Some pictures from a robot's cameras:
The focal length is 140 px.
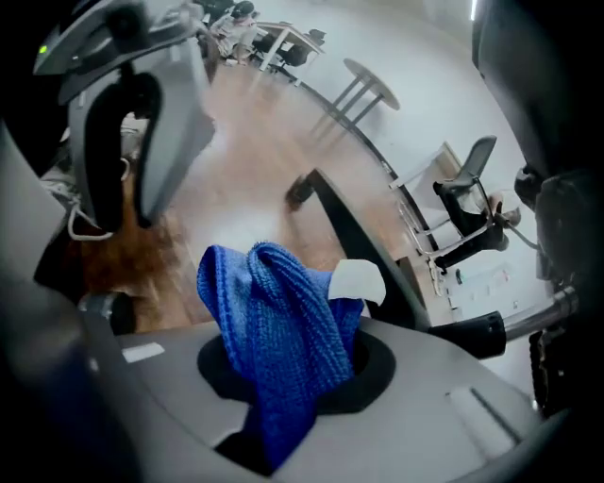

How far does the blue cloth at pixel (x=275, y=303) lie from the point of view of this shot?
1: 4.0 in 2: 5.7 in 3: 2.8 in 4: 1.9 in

3

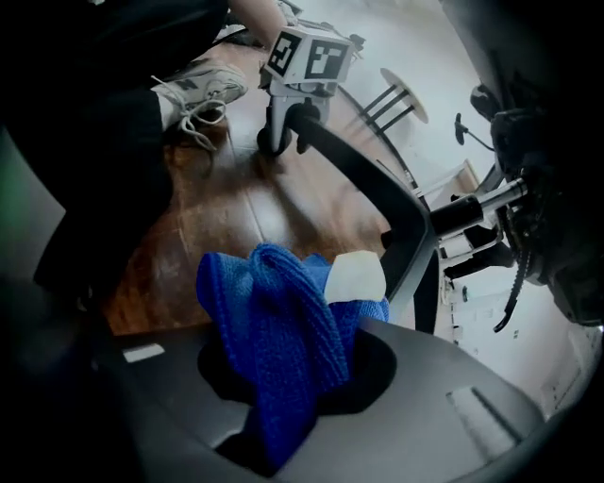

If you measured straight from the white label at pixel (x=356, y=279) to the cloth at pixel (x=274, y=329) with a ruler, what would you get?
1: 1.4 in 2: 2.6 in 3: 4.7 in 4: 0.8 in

2

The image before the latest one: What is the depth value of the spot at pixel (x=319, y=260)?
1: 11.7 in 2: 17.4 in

1

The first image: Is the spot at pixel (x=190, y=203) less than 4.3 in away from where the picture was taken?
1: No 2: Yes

1

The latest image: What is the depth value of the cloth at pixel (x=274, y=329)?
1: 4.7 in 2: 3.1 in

2

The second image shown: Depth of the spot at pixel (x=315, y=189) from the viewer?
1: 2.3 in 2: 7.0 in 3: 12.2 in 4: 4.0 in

3

